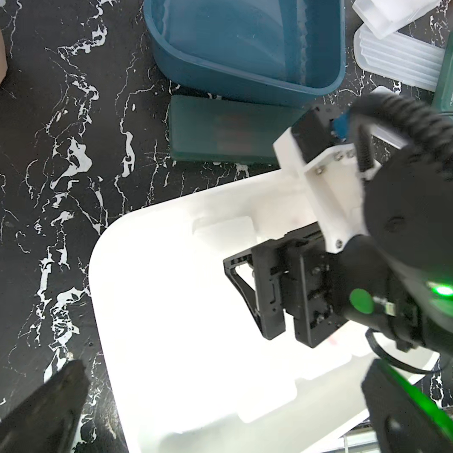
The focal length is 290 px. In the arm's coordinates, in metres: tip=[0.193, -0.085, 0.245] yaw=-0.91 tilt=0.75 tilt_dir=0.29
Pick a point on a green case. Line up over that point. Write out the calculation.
Green case: pixel (221, 131)
Where the gripper would land: (161, 310)
Gap right in the image ≈ 0.060 m
Gap up in the image ≈ 0.193 m
Image right, in the arm's axes = (cos(yaw), sin(yaw)) = (cos(-0.91), sin(-0.91)) = (0.614, -0.790)
Image up, in the arm's axes = (-sin(yaw), cos(yaw)) = (0.790, 0.614)
Move = gap right * image right + gap up * image up = 0.060 * (0.614, -0.790) + 0.193 * (0.790, 0.614) = (0.189, 0.071) m
Target = tip + move = (0.193, -0.085) + (0.189, 0.071) = (0.382, -0.014) m
Length of the move = sqrt(0.189^2 + 0.071^2) = 0.202 m
Lined up to begin with (within 0.02 m)? 0.202 >= 0.02, so no
